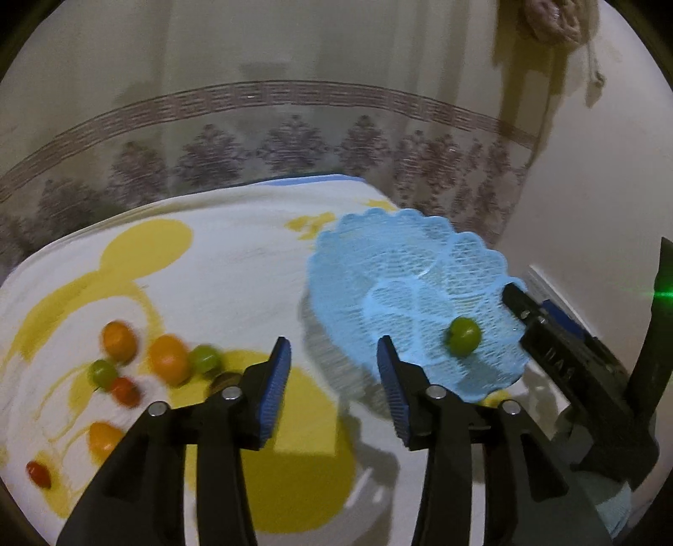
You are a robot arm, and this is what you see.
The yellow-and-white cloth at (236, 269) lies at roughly 0.269 metres from the camera.
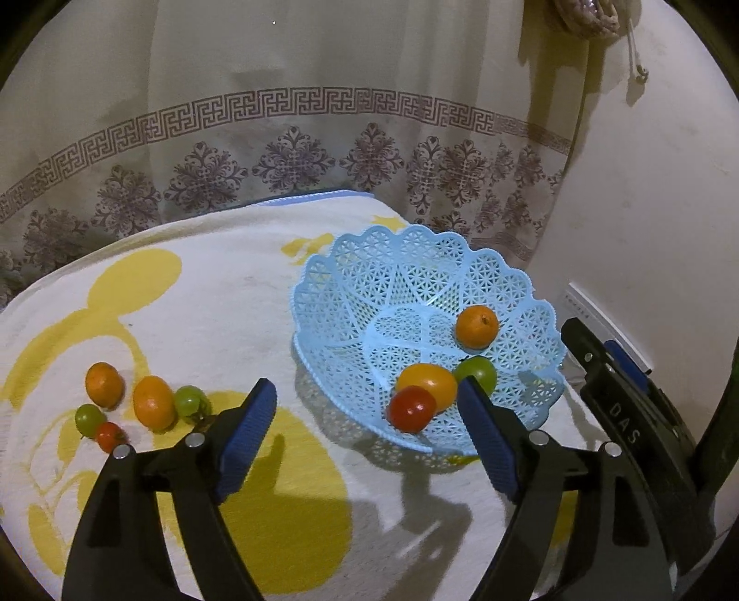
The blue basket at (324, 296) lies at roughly 0.221 metres from the camera.
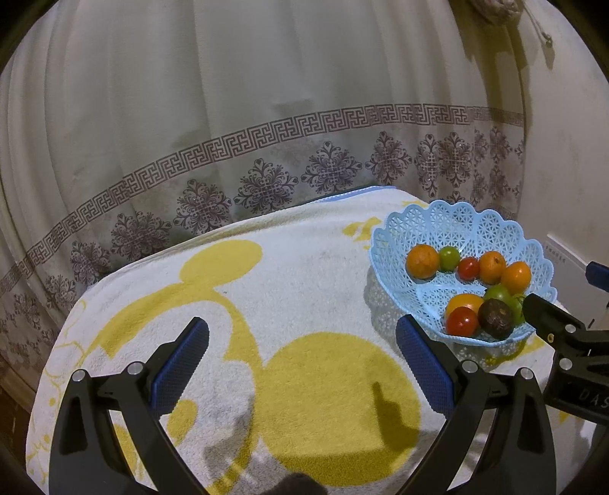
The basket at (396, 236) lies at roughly 0.265 metres from the camera.
